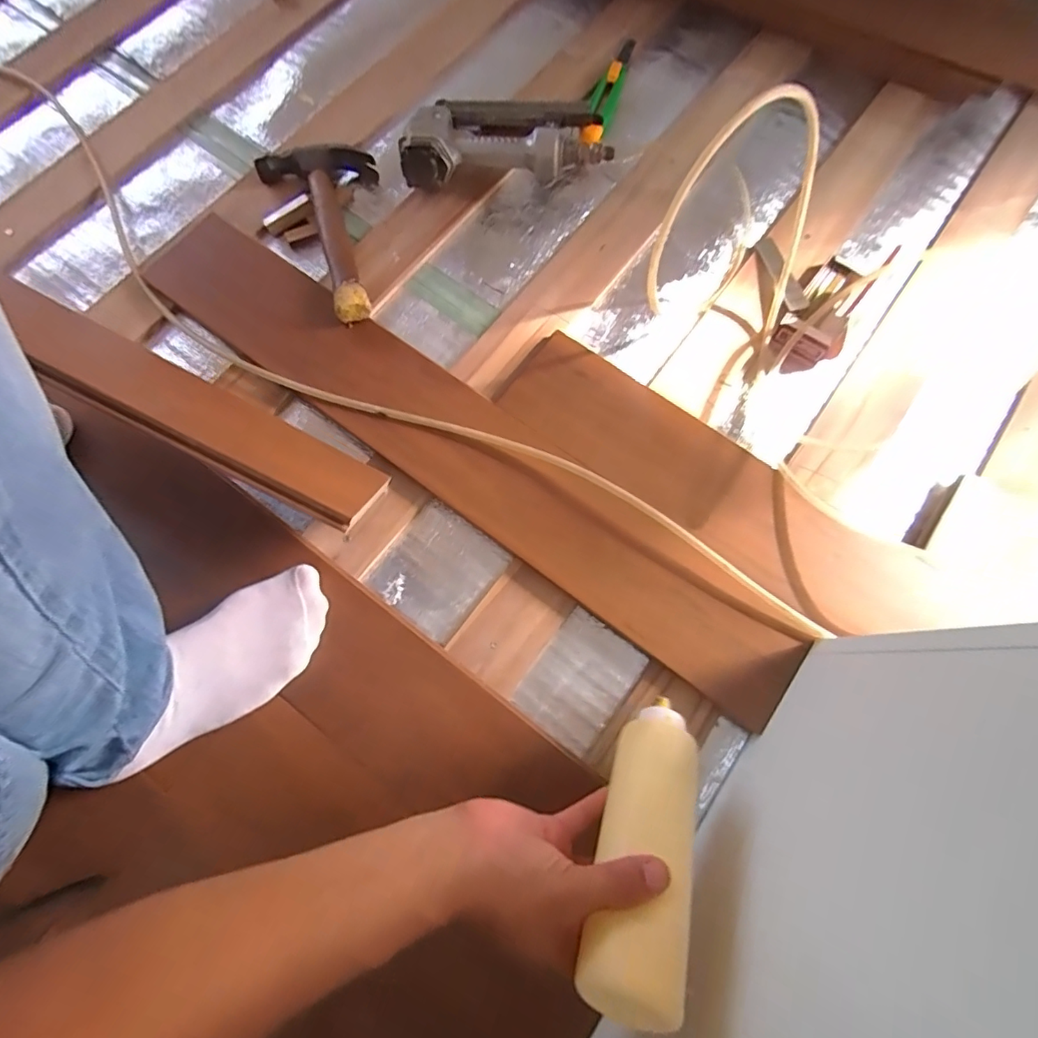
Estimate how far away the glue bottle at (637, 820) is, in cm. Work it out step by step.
Edge pixels: (658, 699), (637, 1030)
Actual size parallel to the image plane ≈ 22.9 cm
Size in the image = √((658 - 637)² + (1030 - 699)²) = 332 px
Focal length ≈ 510 px
Depth = focal length × actual size / size in the image = 510 × 22.9 / 332 = 35.2 cm
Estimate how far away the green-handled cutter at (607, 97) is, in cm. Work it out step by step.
Edge pixels: (626, 40), (589, 144)
Actual size parallel to the image plane ≈ 15.0 cm
Size in the image = √((626 - 589)² + (144 - 40)²) = 110 px
Depth = focal length × actual size / size in the image = 510 × 15.0 / 110 = 69.5 cm
